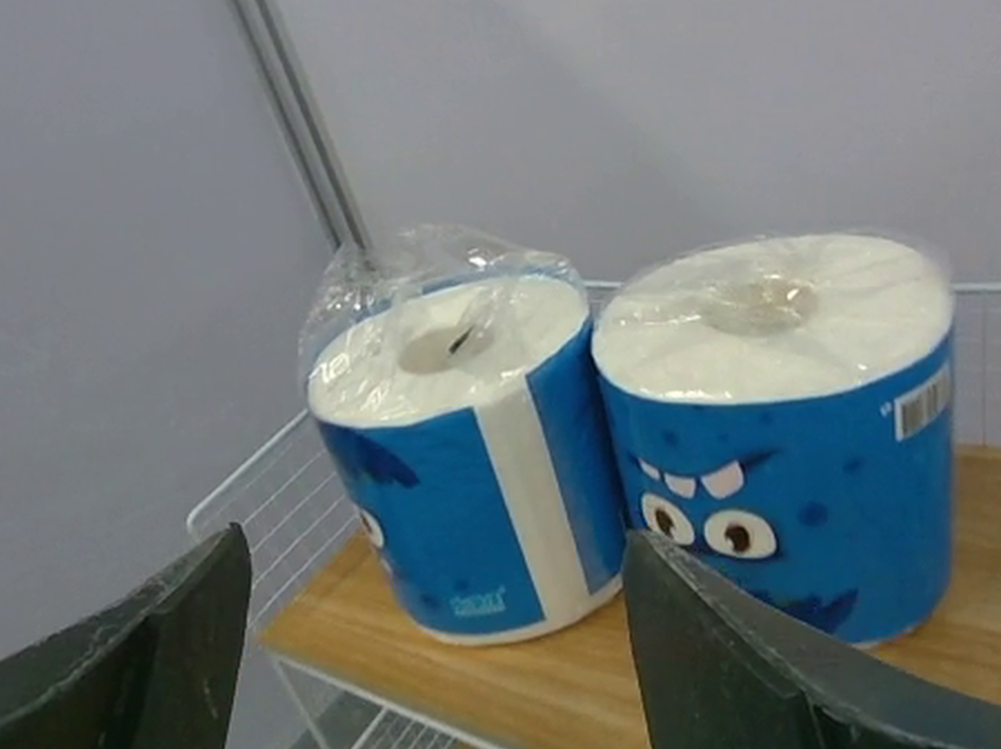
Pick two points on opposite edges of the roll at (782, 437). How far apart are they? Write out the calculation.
True size ≈ 9.7 cm
Opposite edges: (611, 436), (950, 439)
Size in the image = √((950 - 611)² + (439 - 436)²) = 339 px
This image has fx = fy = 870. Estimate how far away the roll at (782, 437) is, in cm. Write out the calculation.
Depth = focal length × true size / size in the image = 870 × 9.7 / 339 = 24.9 cm
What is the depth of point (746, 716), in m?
0.091
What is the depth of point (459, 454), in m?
0.282
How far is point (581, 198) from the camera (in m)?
0.703
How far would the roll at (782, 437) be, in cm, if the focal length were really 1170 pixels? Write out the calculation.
Depth = focal length × true size / size in the image = 1170 × 9.7 / 339 = 33.5 cm
